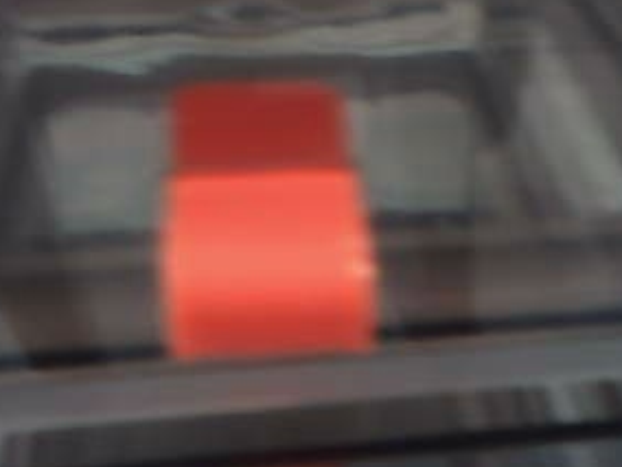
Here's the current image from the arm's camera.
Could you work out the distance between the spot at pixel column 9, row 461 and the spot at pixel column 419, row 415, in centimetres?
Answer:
about 4 centimetres
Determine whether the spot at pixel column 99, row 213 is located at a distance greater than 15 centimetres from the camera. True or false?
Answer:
false
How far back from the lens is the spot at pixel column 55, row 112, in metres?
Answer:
about 0.08 metres
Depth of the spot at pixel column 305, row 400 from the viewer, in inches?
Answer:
about 4 inches
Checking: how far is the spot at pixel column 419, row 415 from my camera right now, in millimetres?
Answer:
about 109 millimetres
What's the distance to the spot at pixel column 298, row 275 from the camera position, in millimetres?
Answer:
about 77 millimetres
